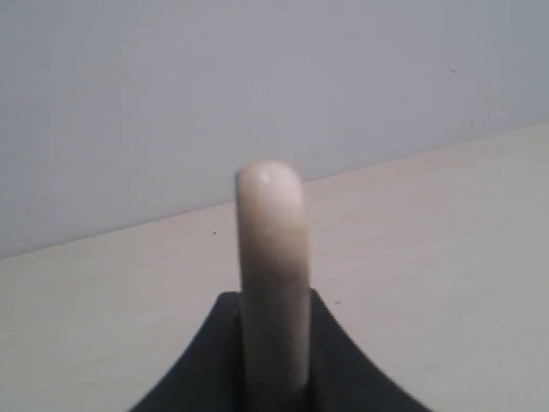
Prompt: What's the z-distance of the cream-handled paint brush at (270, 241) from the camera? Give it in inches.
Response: ~3.0 in.

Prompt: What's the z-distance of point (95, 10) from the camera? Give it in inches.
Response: ~17.6 in.

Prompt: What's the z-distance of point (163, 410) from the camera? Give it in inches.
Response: ~2.9 in.

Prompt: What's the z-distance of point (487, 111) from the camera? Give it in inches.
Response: ~21.1 in.

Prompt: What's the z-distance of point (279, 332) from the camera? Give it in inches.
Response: ~3.2 in.

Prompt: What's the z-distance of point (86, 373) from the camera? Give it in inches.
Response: ~13.6 in.

